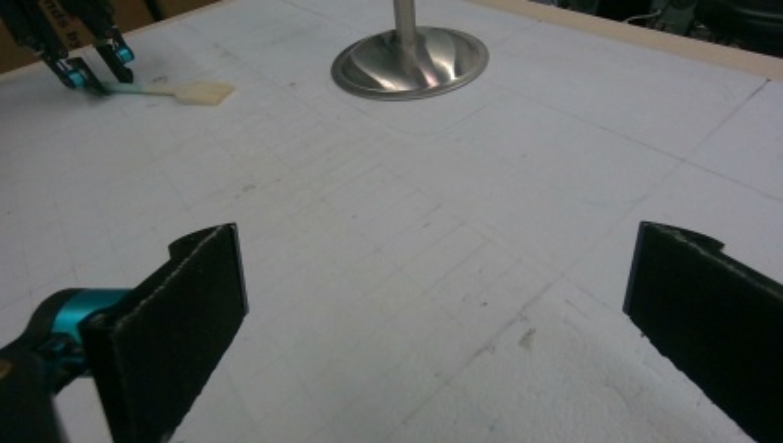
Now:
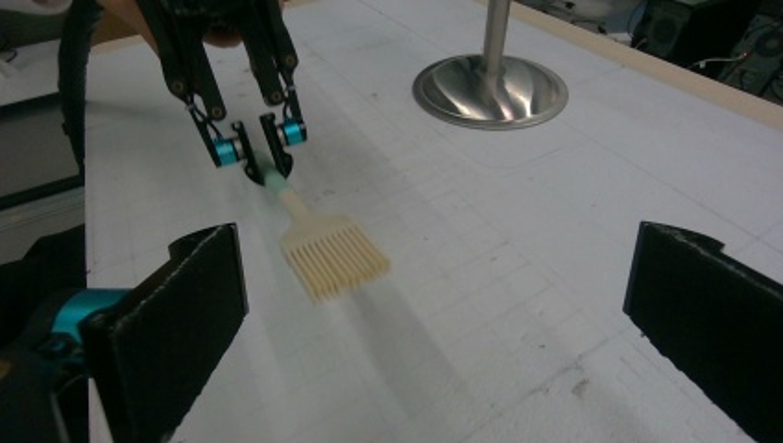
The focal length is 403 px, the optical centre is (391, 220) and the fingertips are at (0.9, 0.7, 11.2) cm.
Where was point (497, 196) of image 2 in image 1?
[426, 162]
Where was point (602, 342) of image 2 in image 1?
[546, 288]
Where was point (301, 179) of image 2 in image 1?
[220, 179]
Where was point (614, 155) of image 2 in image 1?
[539, 105]
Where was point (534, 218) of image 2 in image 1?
[465, 178]
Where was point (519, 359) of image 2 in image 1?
[462, 321]
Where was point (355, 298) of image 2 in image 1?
[284, 290]
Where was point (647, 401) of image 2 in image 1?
[596, 339]
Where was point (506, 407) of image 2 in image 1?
[452, 373]
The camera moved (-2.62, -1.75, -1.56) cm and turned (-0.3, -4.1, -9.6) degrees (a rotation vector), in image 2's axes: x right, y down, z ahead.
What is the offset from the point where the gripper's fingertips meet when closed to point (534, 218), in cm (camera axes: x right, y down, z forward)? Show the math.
Same point in image 1: (465, 178)
Lens distortion: small
Corrected for the turn = (465, 178) rotated by (0.3, 4.1, 9.6) degrees = (501, 191)
Shift in x = 501 - 534 = -33 px
Pixels from centre = 501 - 391 = 110 px
Depth = (focal length × move right - pixels from centre × move ahead) / shift = (403 × (-2.62) - 110 × (-1.56)) / (-33) = (-1055.86 - (-171.6)) / (-33) = -884.26 / (-33) = 26.8 cm
Right of the camera = (x - centre x) × depth / focal length = (534 - 391) × 26.8 / 403 = 9.5 cm
Down from the camera = (y - centre y) × depth / focal length = (218 - 220) × 26.8 / 403 = -0.1 cm
Offset = (right, down, depth) - fingertips = (9.5, -0.1, 26.8) - (0.9, 0.7, 11.2) = (8.6, -0.8, 15.6) cm
Would the fingertips close on that exact spot? no
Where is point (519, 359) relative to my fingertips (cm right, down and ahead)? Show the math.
Same point in image 1: (462, 321)
Lens distortion: small
Corrected for the turn = (462, 321) rotated by (0.3, 4.1, 9.6) degrees = (474, 333)
Shift in x = 474 - 519 = -45 px
Pixels from centre = 474 - 391 = 83 px
Depth = (focal length × move right - pixels from centre × move ahead) / shift = (403 × (-2.62) - 83 × (-1.56)) / (-45) = (-1055.86 - (-129.48)) / (-45) = -926.38 / (-45) = 20.6 cm
Right of the camera = (x - centre x) × depth / focal length = (519 - 391) × 20.6 / 403 = 6.5 cm
Down from the camera = (y - centre y) × depth / focal length = (359 - 220) × 20.6 / 403 = 7.1 cm
Offset = (right, down, depth) - fingertips = (6.5, 7.1, 20.6) - (0.9, 0.7, 11.2) = (5.6, 6.4, 9.4) cm
Would the fingertips close on that exact spot? no
